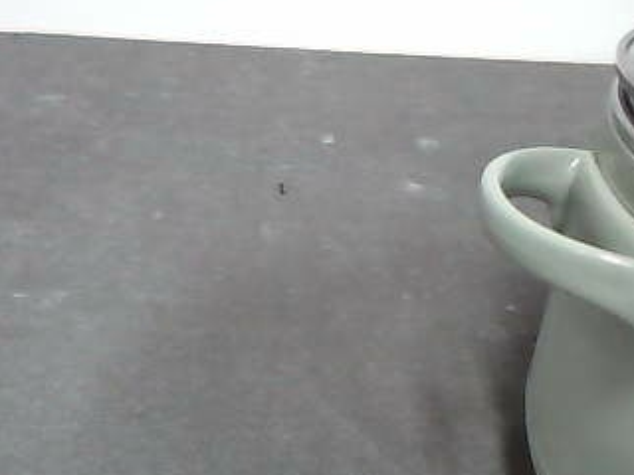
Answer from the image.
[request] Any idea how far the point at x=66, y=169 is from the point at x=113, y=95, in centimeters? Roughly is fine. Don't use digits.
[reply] thirteen centimetres
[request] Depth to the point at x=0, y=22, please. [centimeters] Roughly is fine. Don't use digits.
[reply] seventy-six centimetres
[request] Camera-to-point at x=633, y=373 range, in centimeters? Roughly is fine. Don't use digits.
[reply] twenty-two centimetres
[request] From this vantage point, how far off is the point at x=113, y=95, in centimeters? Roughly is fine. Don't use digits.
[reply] sixty-four centimetres
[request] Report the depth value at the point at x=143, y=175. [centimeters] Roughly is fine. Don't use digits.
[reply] fifty-two centimetres
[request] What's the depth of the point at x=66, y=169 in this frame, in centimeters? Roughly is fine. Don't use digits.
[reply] fifty-three centimetres
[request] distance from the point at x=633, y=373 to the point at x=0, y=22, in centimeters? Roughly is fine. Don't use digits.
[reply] sixty-seven centimetres
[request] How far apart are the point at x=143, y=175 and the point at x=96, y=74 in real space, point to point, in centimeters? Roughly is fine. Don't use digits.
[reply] nineteen centimetres
